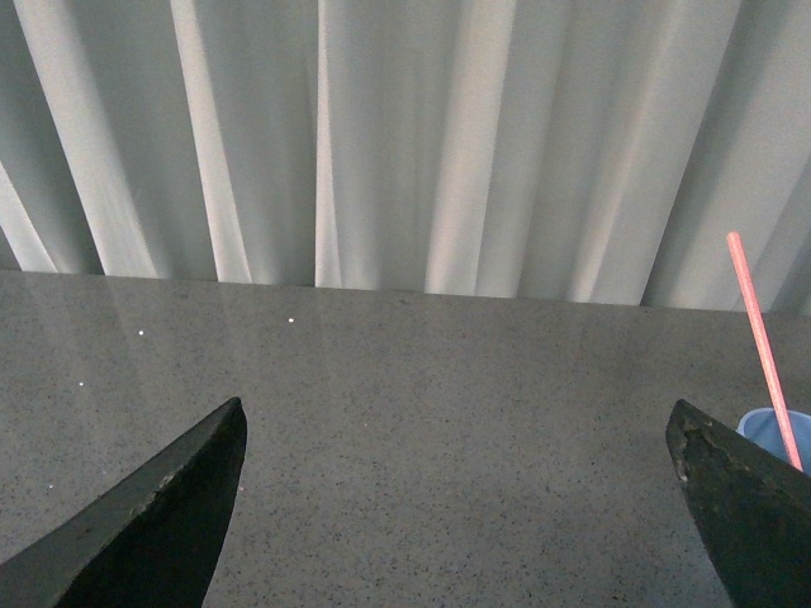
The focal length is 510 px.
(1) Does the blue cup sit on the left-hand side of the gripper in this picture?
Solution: no
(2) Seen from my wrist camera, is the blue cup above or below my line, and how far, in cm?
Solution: 17.8 centimetres down
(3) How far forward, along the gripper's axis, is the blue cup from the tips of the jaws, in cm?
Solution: 18.7 centimetres
